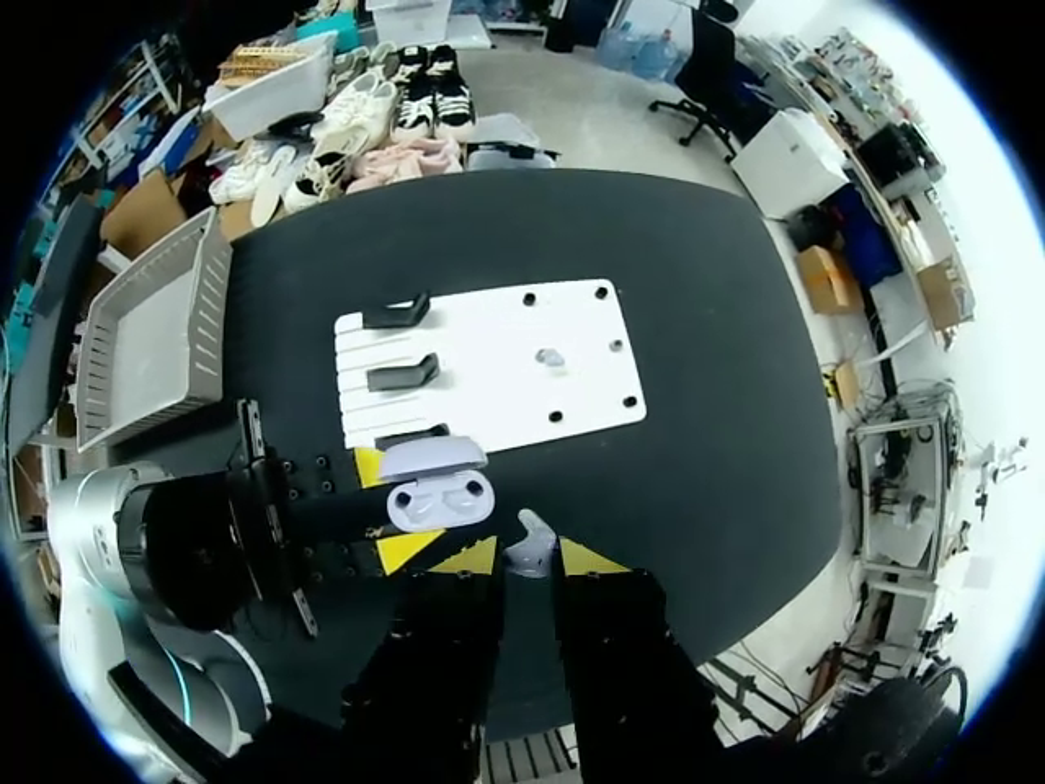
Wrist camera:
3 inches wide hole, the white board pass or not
No

